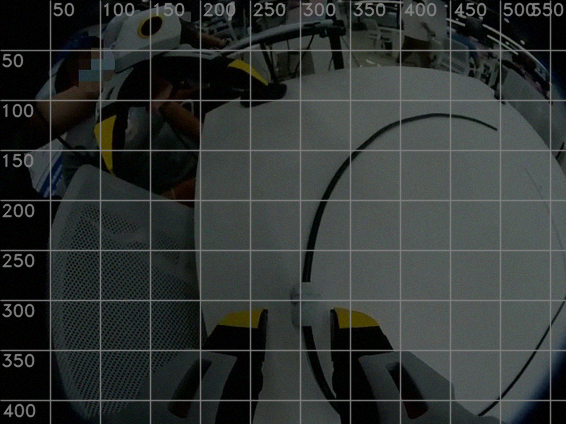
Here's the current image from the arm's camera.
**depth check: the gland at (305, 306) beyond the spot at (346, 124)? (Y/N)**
N

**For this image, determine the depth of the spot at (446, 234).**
About 0.132 metres

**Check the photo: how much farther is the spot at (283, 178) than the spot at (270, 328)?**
About 0.073 metres

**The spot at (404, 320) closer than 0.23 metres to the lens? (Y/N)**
Y

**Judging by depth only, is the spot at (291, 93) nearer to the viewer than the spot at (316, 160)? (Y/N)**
N

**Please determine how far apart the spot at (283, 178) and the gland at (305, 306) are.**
About 0.135 metres

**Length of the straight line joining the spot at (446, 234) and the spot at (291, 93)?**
About 0.361 metres

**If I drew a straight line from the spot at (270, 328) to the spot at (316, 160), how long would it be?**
About 0.180 metres

